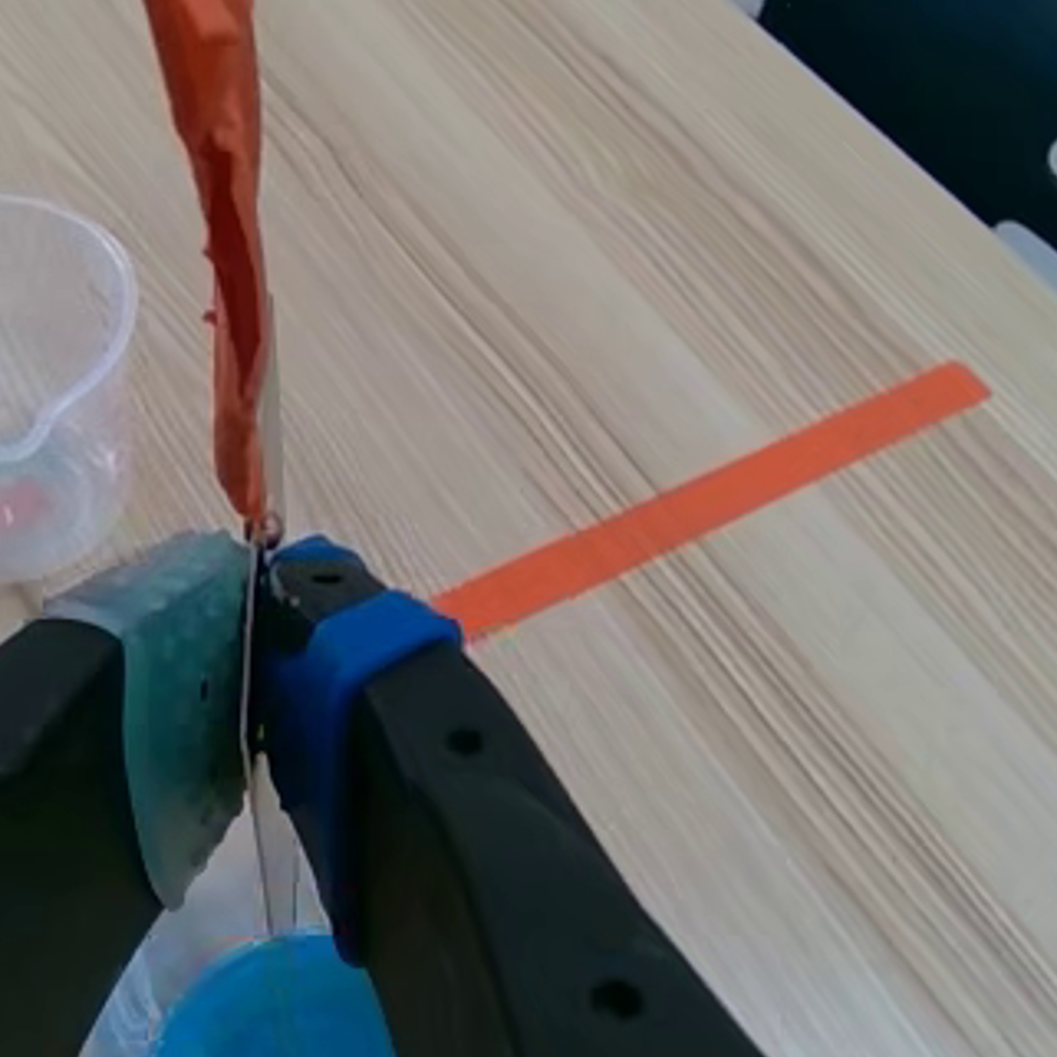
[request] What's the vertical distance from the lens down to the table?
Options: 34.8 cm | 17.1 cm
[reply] 34.8 cm
